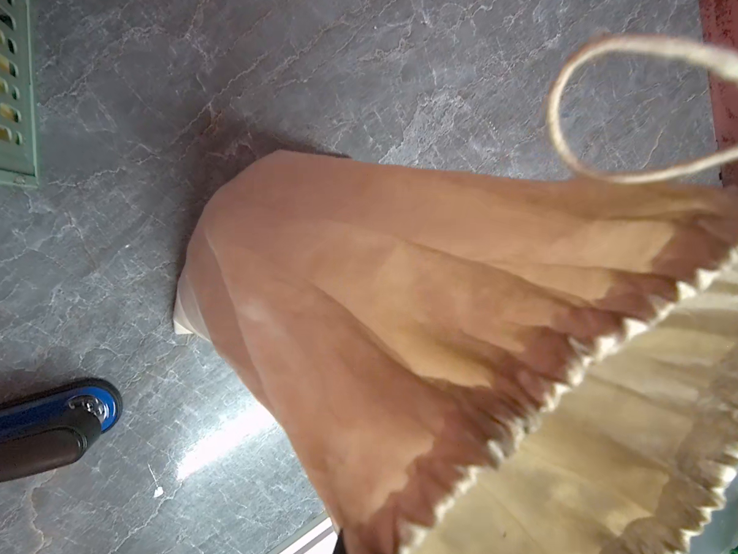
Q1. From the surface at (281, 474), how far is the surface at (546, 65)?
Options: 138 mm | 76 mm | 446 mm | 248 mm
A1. 446 mm

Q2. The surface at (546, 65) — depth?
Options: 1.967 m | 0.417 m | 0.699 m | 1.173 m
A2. 0.417 m

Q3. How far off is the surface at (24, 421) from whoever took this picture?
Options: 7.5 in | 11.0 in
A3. 11.0 in

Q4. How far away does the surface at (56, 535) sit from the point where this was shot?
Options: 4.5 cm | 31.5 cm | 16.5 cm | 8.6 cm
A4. 31.5 cm

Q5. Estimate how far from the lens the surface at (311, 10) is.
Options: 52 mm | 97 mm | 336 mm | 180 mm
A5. 336 mm

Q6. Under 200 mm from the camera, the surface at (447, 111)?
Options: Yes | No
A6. No

